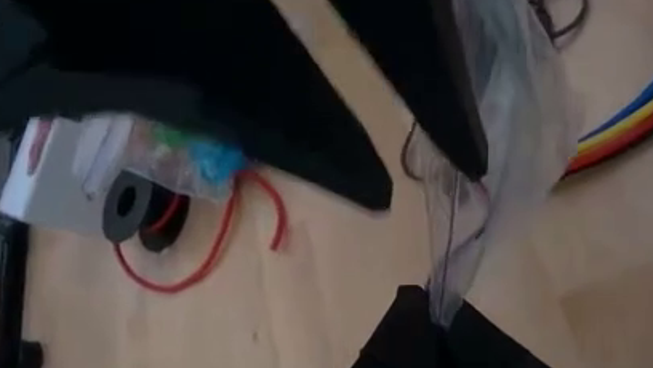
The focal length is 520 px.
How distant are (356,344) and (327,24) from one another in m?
0.228

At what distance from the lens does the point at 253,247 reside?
363 mm

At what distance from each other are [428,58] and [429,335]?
4.4 cm

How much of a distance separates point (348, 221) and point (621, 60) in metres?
0.171

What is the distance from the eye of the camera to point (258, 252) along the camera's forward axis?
0.359 metres

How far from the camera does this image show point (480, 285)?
9.67 inches

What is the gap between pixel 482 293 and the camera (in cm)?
24.4

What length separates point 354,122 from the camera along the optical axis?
0.381ft

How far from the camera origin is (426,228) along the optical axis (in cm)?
27.7

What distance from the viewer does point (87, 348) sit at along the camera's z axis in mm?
465

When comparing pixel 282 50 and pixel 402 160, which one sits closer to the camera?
pixel 282 50

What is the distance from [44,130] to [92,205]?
7.2 cm

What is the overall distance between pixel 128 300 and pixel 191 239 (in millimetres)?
86

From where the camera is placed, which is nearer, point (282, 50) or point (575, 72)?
point (282, 50)

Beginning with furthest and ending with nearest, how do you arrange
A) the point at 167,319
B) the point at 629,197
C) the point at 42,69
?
the point at 167,319
the point at 629,197
the point at 42,69

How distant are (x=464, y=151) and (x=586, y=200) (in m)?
0.158

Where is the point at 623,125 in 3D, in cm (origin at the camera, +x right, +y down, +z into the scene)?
(13.0, -2.6, 21.4)

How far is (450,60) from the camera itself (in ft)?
0.283

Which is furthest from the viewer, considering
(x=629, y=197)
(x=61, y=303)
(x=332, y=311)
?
(x=61, y=303)

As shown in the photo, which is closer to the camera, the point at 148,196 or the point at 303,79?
the point at 303,79

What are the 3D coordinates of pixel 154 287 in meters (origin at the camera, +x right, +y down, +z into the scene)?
(-0.135, 0.082, 0.423)

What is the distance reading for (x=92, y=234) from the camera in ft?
1.595

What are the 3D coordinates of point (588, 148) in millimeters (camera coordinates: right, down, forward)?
(117, -16, 221)
